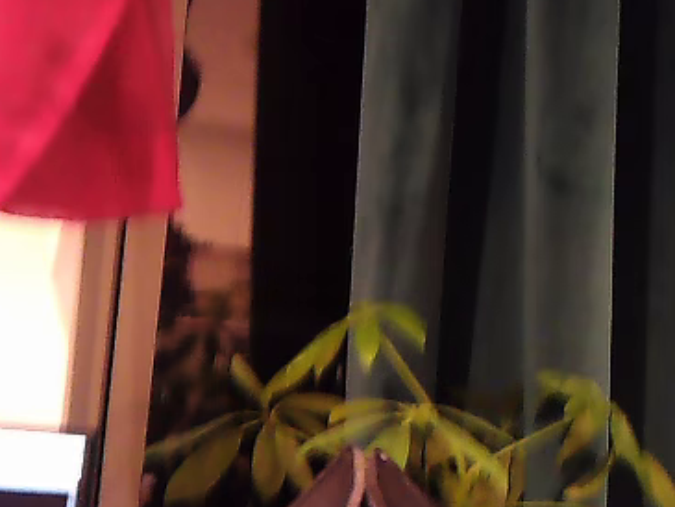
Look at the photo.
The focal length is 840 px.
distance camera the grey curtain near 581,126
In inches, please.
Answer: About 20.0 inches.
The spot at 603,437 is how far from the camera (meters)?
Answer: Depth: 0.520 meters.
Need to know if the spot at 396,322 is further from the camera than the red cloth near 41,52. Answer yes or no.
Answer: Yes.
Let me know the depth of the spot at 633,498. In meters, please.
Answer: Roughly 0.535 meters.
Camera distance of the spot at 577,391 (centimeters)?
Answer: 51.0 centimeters.
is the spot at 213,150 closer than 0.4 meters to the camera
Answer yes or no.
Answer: No.
